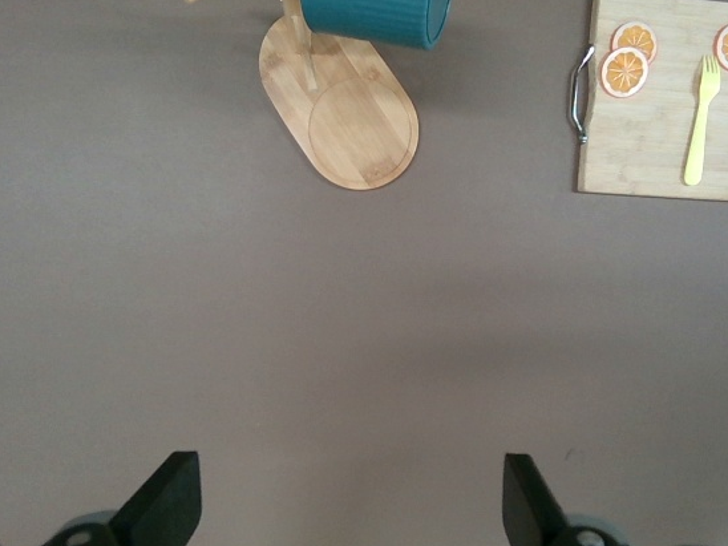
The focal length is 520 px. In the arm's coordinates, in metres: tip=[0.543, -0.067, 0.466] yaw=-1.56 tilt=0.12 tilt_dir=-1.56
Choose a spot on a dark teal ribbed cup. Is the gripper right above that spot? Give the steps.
Dark teal ribbed cup: at (389, 4)
Spot straight below the gripper: (328, 307)
Gap right in the image ≈ 0.048 m
Gap up in the image ≈ 0.247 m
Image right, in the arm's axes = (cos(yaw), sin(yaw)) = (cos(-1.56), sin(-1.56)) = (0.011, -1.000)
Image up, in the arm's axes = (-sin(yaw), cos(yaw)) = (1.000, 0.011)
Move = gap right · image right + gap up · image up = 0.048 · (0.011, -1.000) + 0.247 · (1.000, 0.011) = (0.248, -0.045) m
New position = tip + move = (0.543, -0.067) + (0.248, -0.045) = (0.791, -0.112) m
Length of the move = √(0.248² + (-0.045)²) = 0.252 m
Lined up (within 0.02 m)? 0.252 ≥ 0.02, so no
